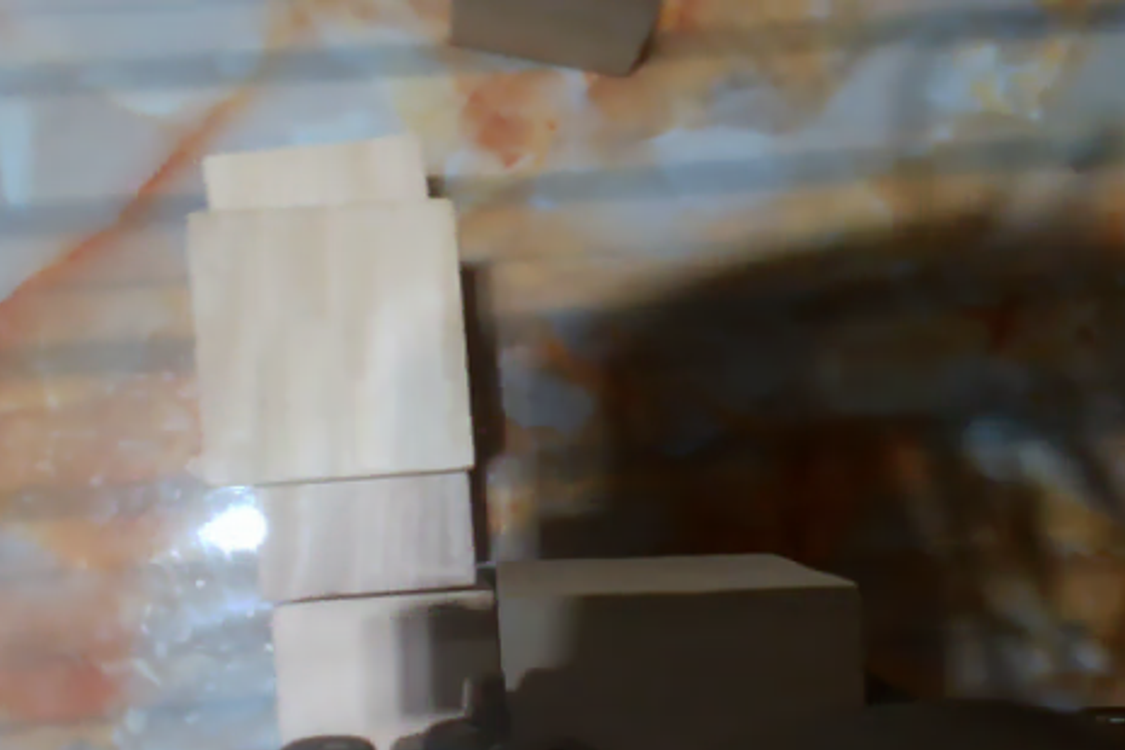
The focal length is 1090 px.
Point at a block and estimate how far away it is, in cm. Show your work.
Location: (330, 327)
Edge pixels: (321, 209), (335, 477)
Apparent size = sqrt((335 - 321)**2 + (477 - 209)**2) = 268 px
Real size ~ 5.9 cm
Depth = focal length * real size / apparent size = 1090 * 5.9 / 268 = 24.0 cm
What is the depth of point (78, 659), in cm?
34.4
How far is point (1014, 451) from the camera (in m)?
0.366
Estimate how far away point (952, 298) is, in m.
0.367
